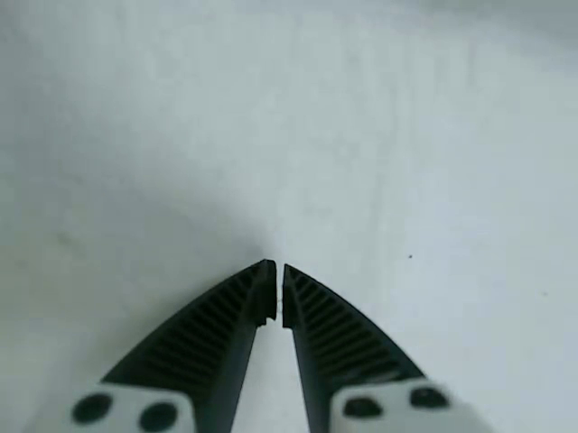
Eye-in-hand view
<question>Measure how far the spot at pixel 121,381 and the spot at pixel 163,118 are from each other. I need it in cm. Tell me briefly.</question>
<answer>My estimate is 7.5 cm.</answer>
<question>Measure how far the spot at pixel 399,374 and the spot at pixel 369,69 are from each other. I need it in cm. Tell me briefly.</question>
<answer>My estimate is 9.5 cm.</answer>
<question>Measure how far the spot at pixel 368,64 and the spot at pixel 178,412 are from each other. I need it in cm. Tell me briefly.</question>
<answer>My estimate is 11.4 cm.</answer>
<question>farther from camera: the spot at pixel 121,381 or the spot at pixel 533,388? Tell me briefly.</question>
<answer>The more distant is the spot at pixel 533,388.</answer>
